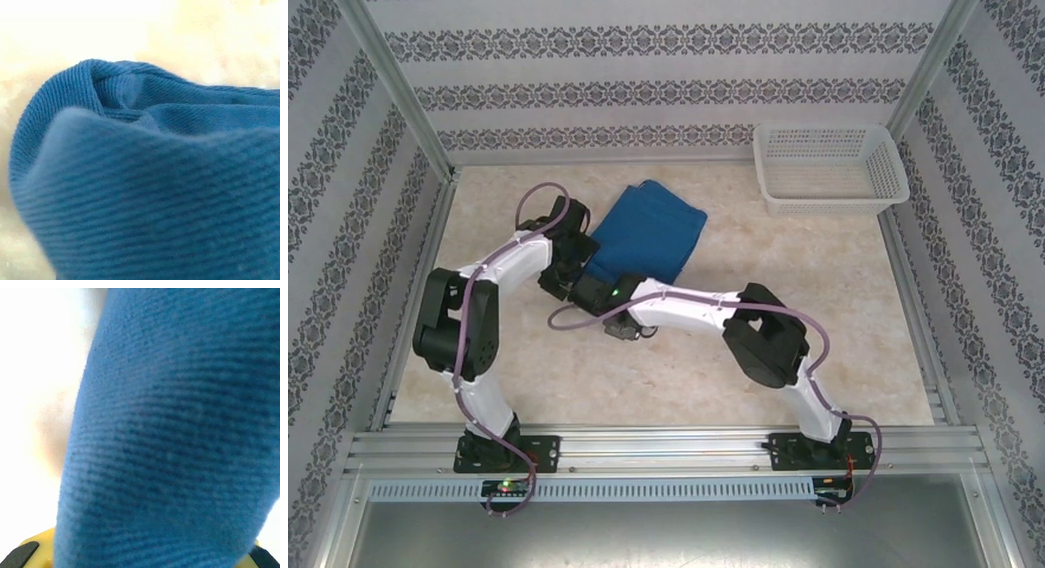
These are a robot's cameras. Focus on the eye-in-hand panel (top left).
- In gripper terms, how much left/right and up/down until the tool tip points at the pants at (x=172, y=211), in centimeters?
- Right 1.3 cm and up 3.7 cm.
